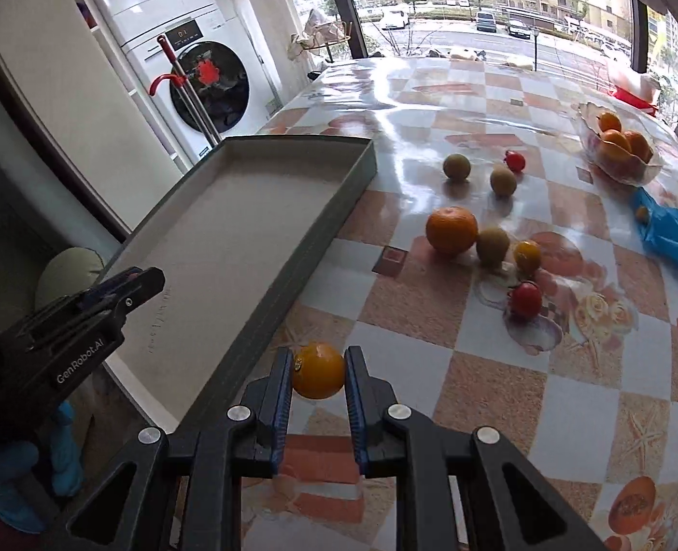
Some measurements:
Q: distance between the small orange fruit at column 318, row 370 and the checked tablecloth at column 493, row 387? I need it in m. 0.113 m
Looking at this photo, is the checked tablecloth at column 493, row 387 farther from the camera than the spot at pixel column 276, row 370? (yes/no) yes
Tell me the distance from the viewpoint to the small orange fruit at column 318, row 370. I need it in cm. 10.9 cm
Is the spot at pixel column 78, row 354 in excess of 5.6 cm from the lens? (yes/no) yes
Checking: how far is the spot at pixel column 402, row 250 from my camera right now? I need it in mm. 221 mm
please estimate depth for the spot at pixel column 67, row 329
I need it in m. 0.107 m
